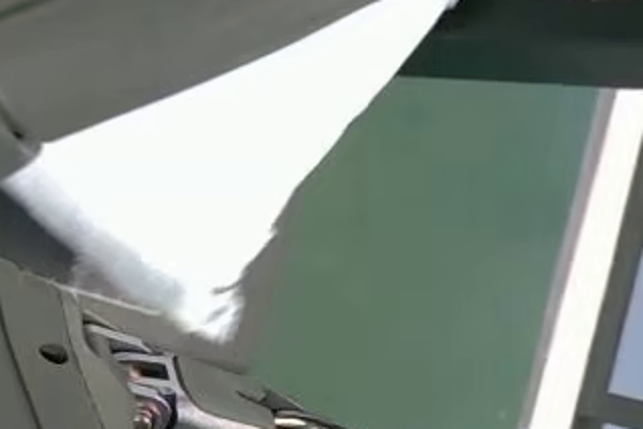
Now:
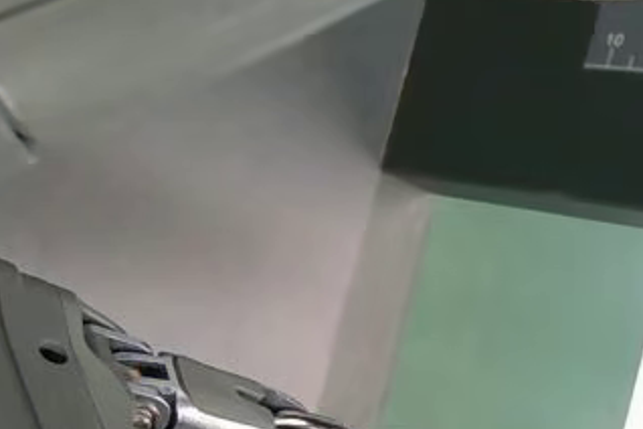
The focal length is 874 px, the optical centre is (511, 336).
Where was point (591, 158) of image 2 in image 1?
out of view
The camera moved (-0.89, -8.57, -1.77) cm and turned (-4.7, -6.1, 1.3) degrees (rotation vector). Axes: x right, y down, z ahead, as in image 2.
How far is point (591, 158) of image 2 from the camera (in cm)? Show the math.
In image 1: out of view, so can't triangulate
Depth ~ 32.5 cm
